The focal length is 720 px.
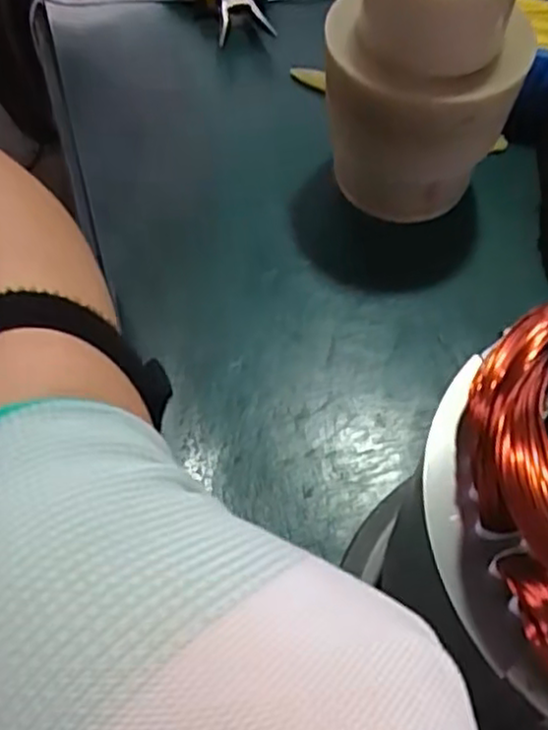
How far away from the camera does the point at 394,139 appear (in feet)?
1.32

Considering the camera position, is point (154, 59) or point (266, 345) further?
point (154, 59)

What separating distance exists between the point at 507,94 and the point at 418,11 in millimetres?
64

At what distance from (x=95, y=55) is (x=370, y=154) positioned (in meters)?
0.29

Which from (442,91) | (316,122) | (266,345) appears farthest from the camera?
(316,122)

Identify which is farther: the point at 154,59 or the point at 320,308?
the point at 154,59

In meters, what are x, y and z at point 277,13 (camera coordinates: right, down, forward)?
(0.003, -0.285, 0.600)

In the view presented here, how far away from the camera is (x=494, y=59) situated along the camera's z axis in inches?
15.59

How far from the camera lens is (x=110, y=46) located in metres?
0.59

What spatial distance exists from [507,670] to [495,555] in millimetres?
31

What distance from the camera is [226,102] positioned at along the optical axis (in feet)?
1.92

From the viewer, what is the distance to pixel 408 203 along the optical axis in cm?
45.4

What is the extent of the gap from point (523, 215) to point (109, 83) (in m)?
0.35

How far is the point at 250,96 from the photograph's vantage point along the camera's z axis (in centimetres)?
58.0

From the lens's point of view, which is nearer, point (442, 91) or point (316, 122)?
point (442, 91)

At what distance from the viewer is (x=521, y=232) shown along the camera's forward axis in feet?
1.47

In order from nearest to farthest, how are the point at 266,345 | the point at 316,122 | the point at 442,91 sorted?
the point at 442,91 < the point at 266,345 < the point at 316,122

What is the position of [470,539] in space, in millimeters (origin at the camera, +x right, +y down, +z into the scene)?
(58, 51, 210)

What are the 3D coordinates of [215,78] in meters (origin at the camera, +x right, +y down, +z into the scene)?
(-0.046, -0.224, 0.574)

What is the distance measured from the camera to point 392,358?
0.42 metres

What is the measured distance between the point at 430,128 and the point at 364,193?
0.08m

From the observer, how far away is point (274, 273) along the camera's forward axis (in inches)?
17.80

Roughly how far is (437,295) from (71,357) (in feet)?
0.95
